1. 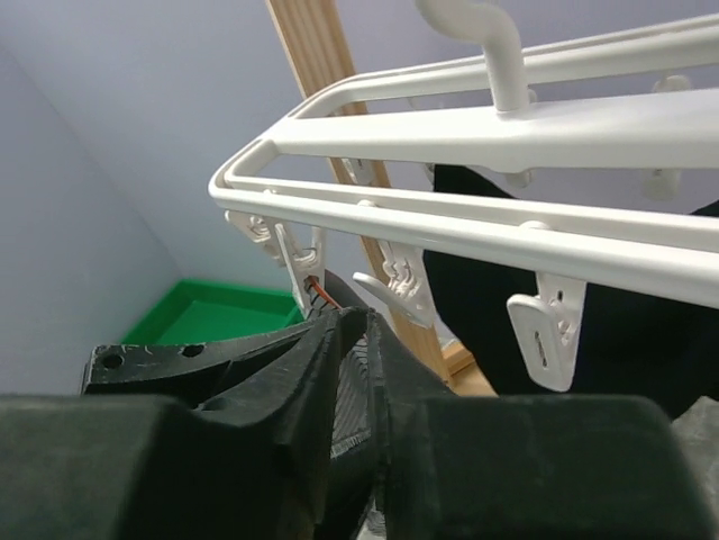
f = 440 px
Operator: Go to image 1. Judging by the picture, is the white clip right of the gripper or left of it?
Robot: Right
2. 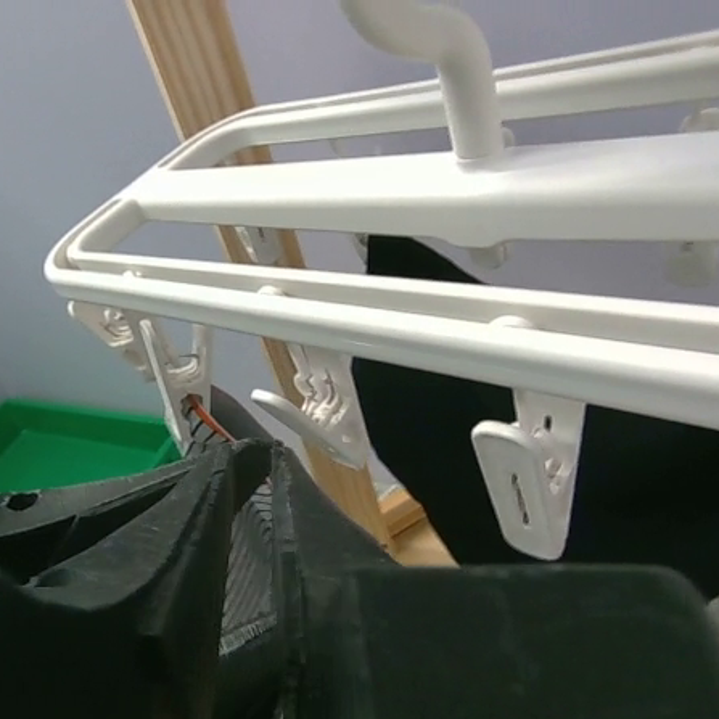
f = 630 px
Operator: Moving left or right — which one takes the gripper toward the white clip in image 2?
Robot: Right
